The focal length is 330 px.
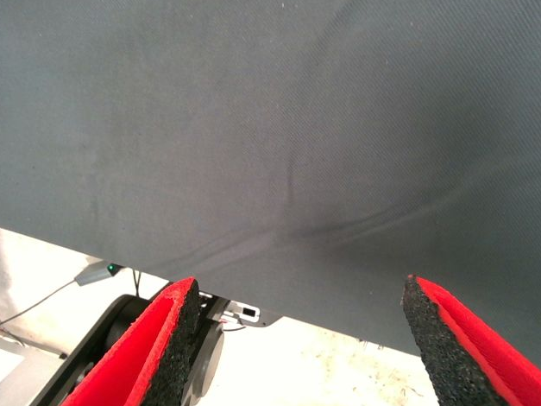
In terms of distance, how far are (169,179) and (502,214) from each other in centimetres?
16.8

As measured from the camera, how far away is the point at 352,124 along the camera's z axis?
15.2 cm

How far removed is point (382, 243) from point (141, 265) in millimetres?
151

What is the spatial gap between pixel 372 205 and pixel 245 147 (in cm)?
6.9

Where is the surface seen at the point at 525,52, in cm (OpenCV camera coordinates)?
(9.8, -5.8, 12.7)

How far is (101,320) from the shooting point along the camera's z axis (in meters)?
0.48

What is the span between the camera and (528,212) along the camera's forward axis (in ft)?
0.49

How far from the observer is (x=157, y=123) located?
173 millimetres

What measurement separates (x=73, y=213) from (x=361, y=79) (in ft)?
0.61

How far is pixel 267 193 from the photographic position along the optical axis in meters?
0.18

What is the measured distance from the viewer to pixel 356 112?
0.15m

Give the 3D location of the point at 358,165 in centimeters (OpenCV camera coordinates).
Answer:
(4.2, -1.8, 15.9)

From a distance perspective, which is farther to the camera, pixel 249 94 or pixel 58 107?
pixel 58 107

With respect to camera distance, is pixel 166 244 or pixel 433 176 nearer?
pixel 433 176

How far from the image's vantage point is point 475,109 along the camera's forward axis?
0.14 metres

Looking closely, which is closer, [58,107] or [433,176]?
[433,176]

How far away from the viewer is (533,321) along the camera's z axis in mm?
170
